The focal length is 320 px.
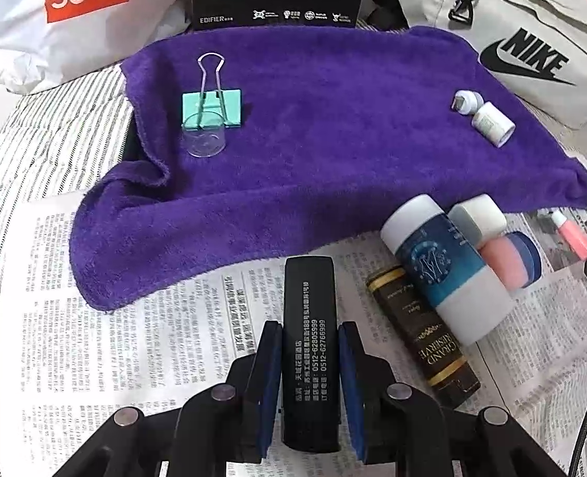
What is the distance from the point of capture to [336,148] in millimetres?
207

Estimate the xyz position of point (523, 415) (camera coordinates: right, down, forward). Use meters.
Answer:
(0.122, 0.094, 0.118)

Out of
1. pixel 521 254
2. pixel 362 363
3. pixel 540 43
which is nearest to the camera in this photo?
pixel 362 363

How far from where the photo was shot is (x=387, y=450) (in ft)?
0.199

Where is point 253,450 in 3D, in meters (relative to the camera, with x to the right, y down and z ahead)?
(-0.010, 0.049, 0.062)

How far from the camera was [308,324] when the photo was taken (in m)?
0.117

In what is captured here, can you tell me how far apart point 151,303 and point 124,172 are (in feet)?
0.218

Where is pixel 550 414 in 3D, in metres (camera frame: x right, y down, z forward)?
(0.146, 0.100, 0.117)

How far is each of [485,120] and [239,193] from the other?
22.3 centimetres

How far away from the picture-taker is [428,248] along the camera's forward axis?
0.460 ft

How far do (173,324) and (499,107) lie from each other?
33.4cm

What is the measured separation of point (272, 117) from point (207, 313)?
0.478 ft

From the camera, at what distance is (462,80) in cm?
27.5

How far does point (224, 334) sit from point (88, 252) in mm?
76

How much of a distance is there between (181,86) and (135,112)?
77 millimetres

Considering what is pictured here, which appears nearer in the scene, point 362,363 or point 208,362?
point 362,363

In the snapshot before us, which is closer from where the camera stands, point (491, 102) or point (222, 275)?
point (222, 275)

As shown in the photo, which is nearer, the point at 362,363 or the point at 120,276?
the point at 362,363

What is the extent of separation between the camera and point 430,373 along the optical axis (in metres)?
0.128

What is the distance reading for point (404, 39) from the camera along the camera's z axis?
27.4 cm

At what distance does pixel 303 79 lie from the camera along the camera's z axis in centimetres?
25.4

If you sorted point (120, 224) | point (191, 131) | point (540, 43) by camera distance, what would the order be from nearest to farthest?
point (120, 224), point (191, 131), point (540, 43)

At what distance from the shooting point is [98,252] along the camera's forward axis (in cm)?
12.7
